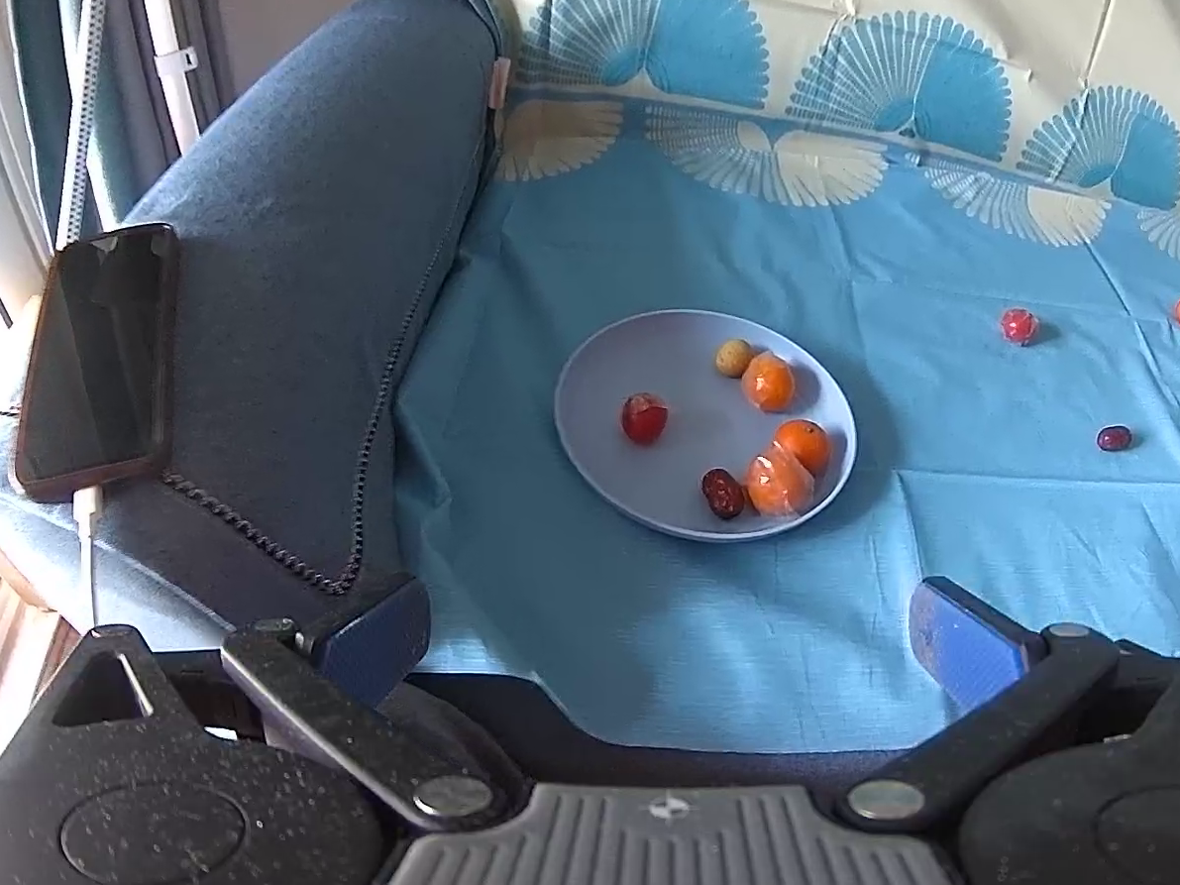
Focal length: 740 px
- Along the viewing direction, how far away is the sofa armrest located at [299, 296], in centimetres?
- 35.5 centimetres
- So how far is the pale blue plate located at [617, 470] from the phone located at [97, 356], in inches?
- 12.1 inches
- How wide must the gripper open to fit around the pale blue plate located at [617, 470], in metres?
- 0.199 metres
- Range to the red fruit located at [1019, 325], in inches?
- 23.5 inches
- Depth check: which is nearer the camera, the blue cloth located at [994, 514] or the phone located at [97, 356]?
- the phone
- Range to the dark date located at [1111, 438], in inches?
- 20.5 inches
